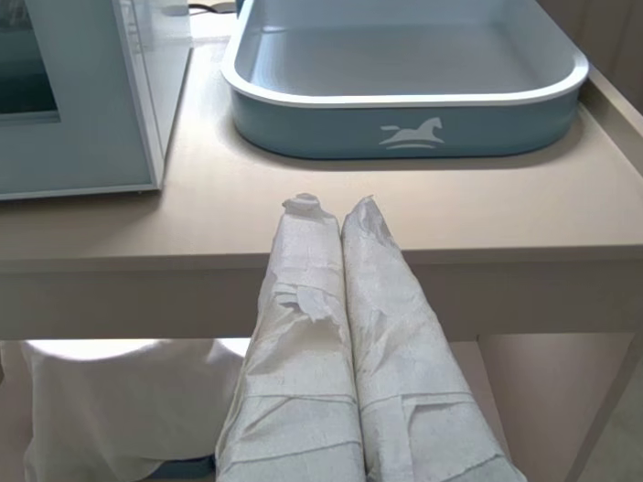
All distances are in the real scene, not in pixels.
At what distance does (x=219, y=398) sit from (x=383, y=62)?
45.3 cm

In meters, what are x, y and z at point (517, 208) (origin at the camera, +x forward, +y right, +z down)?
(0.489, 0.156, -0.025)

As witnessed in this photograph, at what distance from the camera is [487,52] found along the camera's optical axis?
745 millimetres

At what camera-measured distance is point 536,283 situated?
478 mm

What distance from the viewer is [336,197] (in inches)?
19.82

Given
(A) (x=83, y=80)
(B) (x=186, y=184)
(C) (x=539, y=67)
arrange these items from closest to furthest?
(A) (x=83, y=80)
(B) (x=186, y=184)
(C) (x=539, y=67)

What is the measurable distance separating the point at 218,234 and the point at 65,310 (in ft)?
0.481

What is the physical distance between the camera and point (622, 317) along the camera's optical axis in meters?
0.515

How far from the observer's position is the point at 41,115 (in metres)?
0.445

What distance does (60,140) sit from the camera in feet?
1.502

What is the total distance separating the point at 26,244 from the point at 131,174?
0.325 feet

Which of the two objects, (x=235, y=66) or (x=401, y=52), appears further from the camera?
(x=401, y=52)

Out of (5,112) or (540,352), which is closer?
(5,112)

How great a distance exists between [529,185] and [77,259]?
37.5 centimetres

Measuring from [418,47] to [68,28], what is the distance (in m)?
0.470

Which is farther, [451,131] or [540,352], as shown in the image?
[540,352]

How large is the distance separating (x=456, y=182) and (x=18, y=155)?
0.362 m

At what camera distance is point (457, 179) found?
1.723ft

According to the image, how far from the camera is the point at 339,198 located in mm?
501

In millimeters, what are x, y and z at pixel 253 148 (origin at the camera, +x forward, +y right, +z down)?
(567, -66, -87)

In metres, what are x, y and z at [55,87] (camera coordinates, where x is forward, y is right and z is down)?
(0.433, -0.197, -0.113)

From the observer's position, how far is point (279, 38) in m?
0.786

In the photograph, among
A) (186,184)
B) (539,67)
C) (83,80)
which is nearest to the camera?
(83,80)
